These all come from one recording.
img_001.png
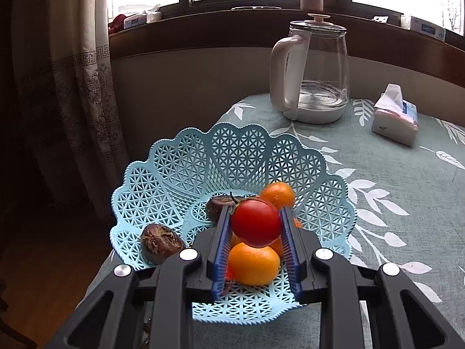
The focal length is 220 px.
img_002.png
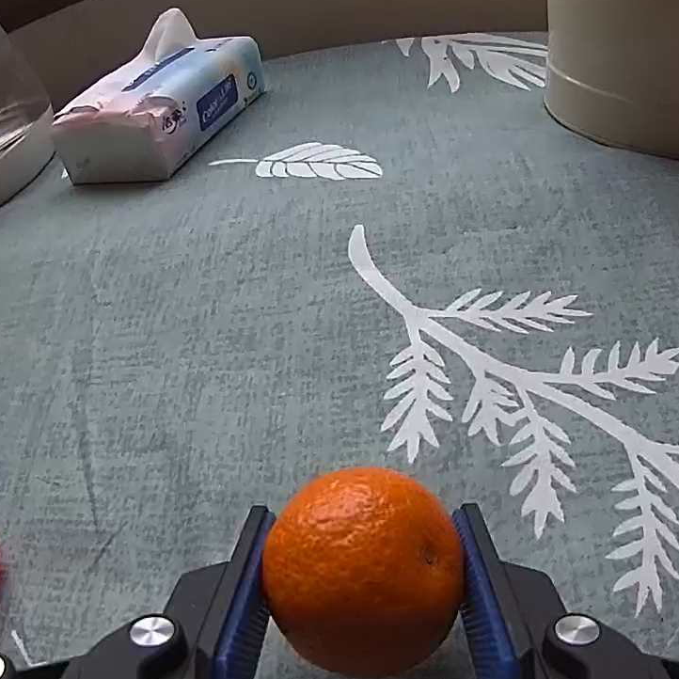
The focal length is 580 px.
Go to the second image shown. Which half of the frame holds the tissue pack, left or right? Left
